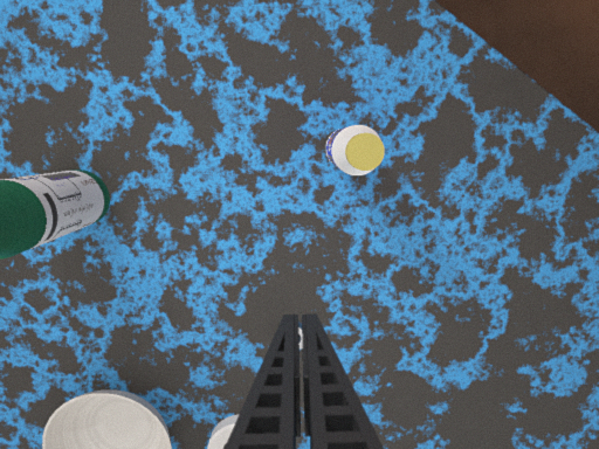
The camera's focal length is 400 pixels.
Q: In the actual world, the bowl at (107, 423) is how far from the bottle at (357, 150)?
A: 48.9 centimetres
Q: Can you see whether the bowl at (107, 423) or the bottle at (357, 150) is farther from the camera?
A: the bowl
Q: Please report the distance between the lens and point (560, 161).
A: 46.0 centimetres
Q: Checking: how far is point (324, 263) from point (560, 161)?
A: 29.8 centimetres
Q: the depth at point (311, 202)?
A: 46.9 centimetres
Q: How far is point (42, 8) located from point (115, 365)?
A: 42.3 centimetres
